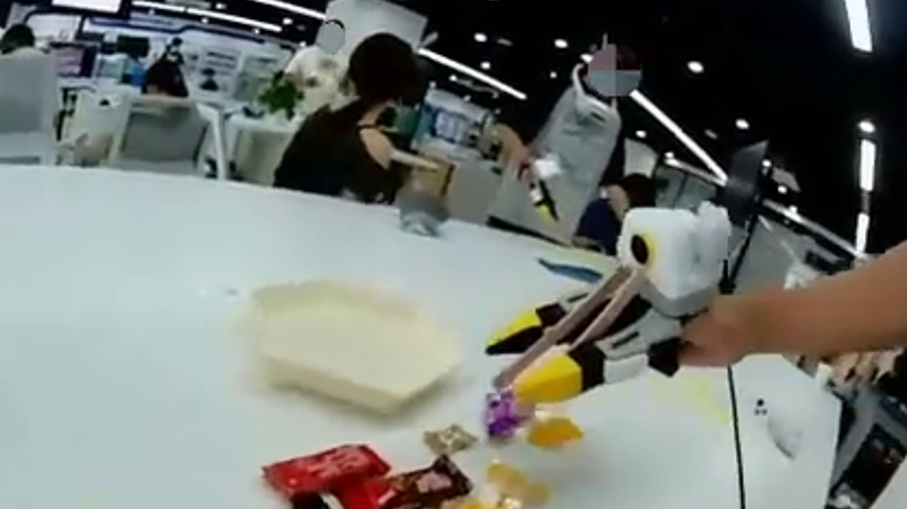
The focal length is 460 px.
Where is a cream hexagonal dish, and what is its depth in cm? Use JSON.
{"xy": [355, 344], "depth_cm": 46.6}
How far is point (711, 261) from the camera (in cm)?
27.7
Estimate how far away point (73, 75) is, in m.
1.843
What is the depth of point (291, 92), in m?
2.856
